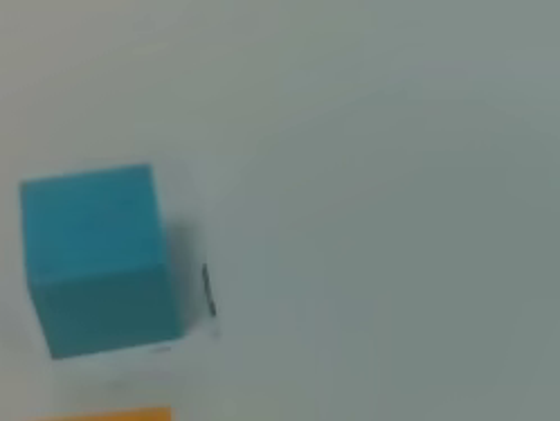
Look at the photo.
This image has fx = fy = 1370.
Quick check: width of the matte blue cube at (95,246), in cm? 4.0 cm
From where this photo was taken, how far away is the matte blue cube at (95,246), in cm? 40.4 cm
